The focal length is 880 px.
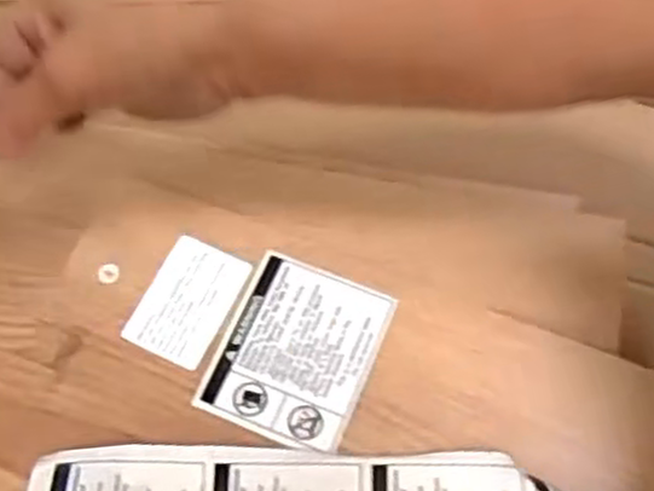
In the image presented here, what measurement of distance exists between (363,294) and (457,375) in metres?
0.060

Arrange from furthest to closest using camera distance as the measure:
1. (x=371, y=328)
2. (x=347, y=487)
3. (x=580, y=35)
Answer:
(x=371, y=328) > (x=347, y=487) > (x=580, y=35)

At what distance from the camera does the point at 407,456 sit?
1.300ft

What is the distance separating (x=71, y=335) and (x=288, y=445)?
0.388 feet

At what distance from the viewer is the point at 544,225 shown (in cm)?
45.4

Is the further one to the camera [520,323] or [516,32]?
[520,323]

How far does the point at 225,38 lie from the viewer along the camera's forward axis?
342 millimetres

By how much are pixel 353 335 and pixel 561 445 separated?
10.8 cm

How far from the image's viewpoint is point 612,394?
410 mm

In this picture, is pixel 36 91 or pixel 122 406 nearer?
pixel 36 91

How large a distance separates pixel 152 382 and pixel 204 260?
0.065 meters

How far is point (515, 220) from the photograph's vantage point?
45.5cm

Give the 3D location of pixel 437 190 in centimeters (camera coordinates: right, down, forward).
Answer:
(5.8, -2.9, 46.4)

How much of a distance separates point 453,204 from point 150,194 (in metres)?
0.157

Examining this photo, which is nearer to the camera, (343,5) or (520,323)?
(343,5)

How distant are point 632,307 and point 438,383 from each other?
0.107 meters

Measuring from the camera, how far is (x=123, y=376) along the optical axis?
1.368 ft

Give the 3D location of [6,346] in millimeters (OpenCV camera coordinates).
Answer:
(-154, 49, 426)

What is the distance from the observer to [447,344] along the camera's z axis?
0.423m

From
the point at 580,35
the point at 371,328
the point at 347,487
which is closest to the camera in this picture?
the point at 580,35

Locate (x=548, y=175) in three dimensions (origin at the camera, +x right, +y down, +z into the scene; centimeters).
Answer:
(11.8, -3.7, 47.0)

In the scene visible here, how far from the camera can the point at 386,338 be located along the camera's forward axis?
42.4 centimetres

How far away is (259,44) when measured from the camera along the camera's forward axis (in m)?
0.345
